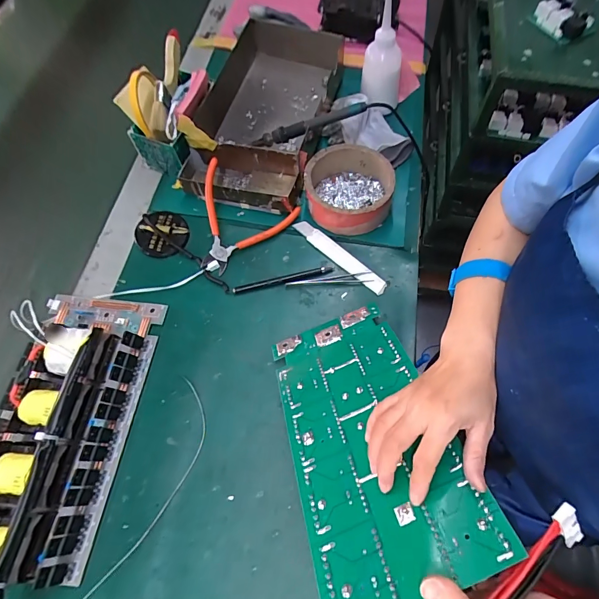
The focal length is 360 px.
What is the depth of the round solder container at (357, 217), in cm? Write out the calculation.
Edges: (349, 144), (349, 235)
Real size across the view ≈ 12.9 cm
Size in pixels = 235 − 144 = 91 px
Depth = focal length × real size / size in pixels = 360 × 12.9 / 91 = 51.0 cm
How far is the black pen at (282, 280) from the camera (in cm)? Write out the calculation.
Edges: (231, 292), (333, 269)
Real size across the view ≈ 13.9 cm
Size in pixels = √((333 − 231)² + (292 − 269)²) = 105 px
Depth = focal length × real size / size in pixels = 360 × 13.9 / 105 = 47.7 cm
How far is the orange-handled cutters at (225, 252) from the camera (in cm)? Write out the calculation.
Edges: (213, 156), (213, 270)
Real size across the view ≈ 15.4 cm
Size in pixels = 270 − 156 = 114 px
Depth = focal length × real size / size in pixels = 360 × 15.4 / 114 = 48.6 cm
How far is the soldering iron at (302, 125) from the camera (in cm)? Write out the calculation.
Edges: (252, 145), (367, 106)
Real size across the view ≈ 17.2 cm
Size in pixels = √((367 − 252)² + (145 − 106)²) = 121 px
Depth = focal length × real size / size in pixels = 360 × 17.2 / 121 = 51.2 cm
